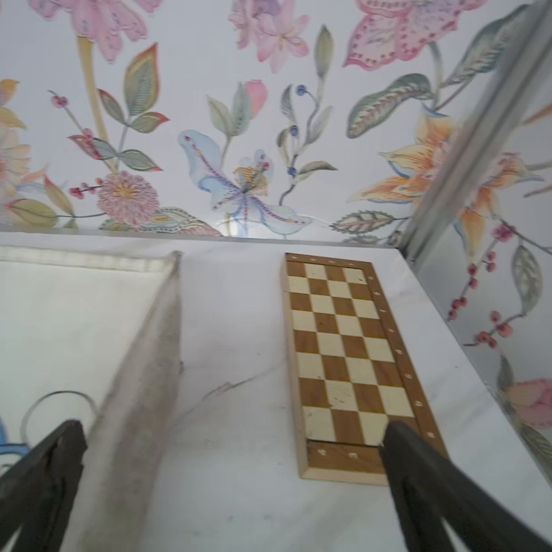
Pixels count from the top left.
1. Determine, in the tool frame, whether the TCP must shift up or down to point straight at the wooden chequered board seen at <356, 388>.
You'd move down.
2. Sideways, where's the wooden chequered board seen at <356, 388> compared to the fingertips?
Probably 11.6 centimeters right.
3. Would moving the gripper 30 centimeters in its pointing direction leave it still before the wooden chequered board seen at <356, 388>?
no
